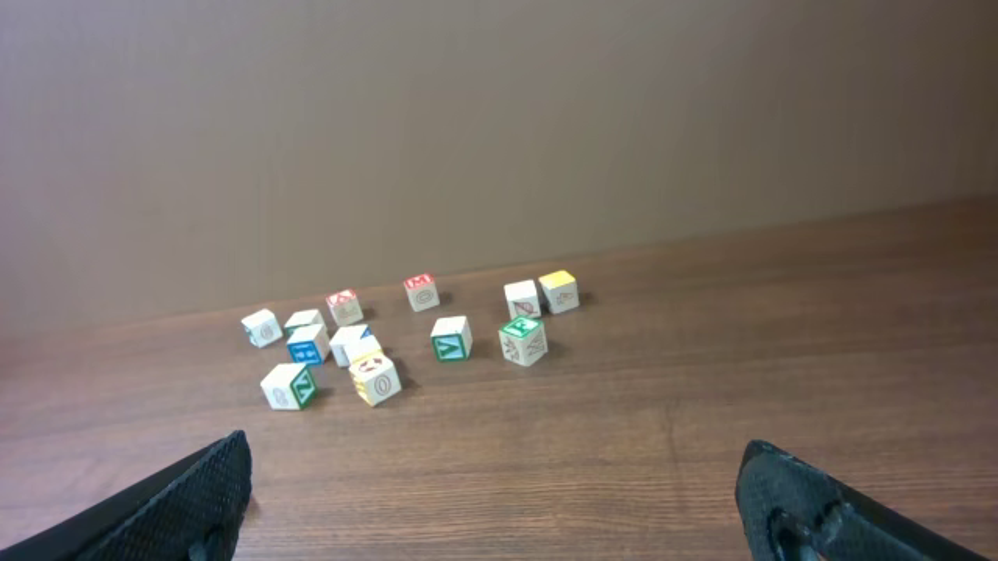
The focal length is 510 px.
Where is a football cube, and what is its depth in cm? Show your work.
Location: (452, 329)
Endpoints: (451, 317), (451, 360)
Span in the image = 360 - 317 = 43 px
Physical span ~ 4.0 cm
Depth = focal length * physical span / span in the image = 510 * 4.0 / 43 = 47.4 cm
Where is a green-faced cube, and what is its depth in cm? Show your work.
Location: (289, 387)
Endpoints: (278, 365), (300, 408)
Span in the image = sqrt((300 - 278)**2 + (408 - 365)**2) = 48 px
Physical span ~ 4.4 cm
Depth = focal length * physical span / span in the image = 510 * 4.4 / 48 = 46.8 cm
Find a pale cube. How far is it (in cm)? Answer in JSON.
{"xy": [261, 326], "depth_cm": 56.5}
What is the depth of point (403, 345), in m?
0.512
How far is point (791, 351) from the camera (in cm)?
38.5
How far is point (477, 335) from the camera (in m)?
0.498
